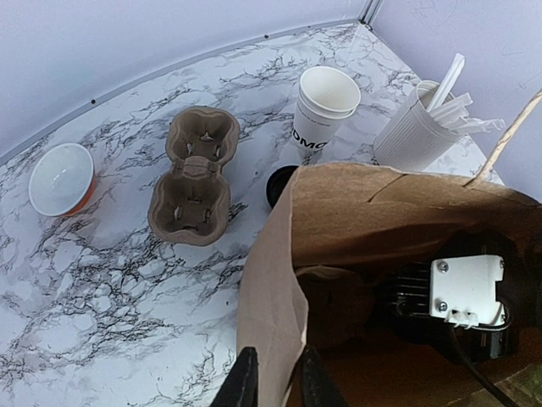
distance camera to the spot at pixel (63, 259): 345 millimetres
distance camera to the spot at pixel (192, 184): 381 millimetres
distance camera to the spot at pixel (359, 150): 492 millimetres
